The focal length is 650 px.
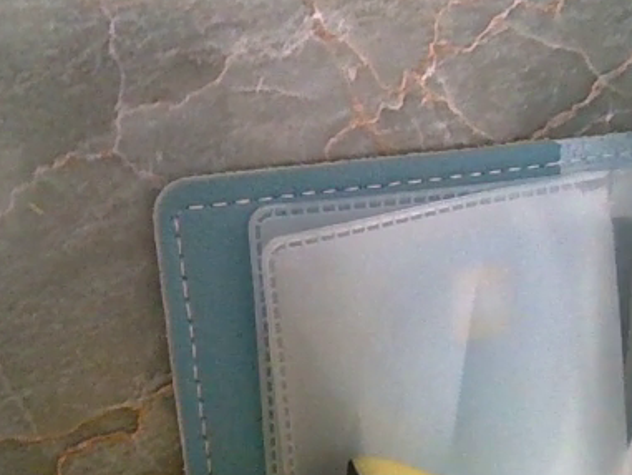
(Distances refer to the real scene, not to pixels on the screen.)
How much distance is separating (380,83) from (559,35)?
2.8 centimetres

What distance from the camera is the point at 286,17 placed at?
86 mm

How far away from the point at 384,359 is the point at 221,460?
2.8 cm

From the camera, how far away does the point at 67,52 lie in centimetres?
7.9

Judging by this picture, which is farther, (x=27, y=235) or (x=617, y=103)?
(x=617, y=103)

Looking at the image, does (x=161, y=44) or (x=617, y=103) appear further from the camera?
(x=617, y=103)

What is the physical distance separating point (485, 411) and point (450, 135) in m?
0.042

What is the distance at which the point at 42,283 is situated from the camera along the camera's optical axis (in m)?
0.083

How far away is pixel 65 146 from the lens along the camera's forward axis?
8.1cm

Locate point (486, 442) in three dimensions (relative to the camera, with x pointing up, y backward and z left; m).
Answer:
(-0.032, -0.102, -0.026)

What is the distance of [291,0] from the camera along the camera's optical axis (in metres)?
0.086

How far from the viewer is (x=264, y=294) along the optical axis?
91 millimetres

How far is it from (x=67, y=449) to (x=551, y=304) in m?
0.075

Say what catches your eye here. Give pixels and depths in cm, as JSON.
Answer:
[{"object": "teal cover", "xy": [209, 351], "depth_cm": 9.1}]

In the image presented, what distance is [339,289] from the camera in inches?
3.68

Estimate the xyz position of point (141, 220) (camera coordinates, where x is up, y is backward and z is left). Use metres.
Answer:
(0.002, -0.086, 0.023)

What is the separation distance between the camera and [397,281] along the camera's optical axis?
3.76 inches
